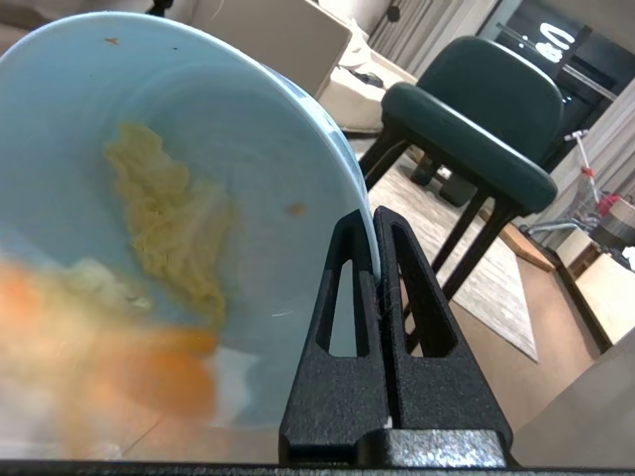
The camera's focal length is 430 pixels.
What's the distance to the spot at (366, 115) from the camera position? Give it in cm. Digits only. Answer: 278.7
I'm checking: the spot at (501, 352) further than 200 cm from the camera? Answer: No.
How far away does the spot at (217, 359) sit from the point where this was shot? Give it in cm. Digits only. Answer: 17.3
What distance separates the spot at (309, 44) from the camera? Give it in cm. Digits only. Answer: 216.0
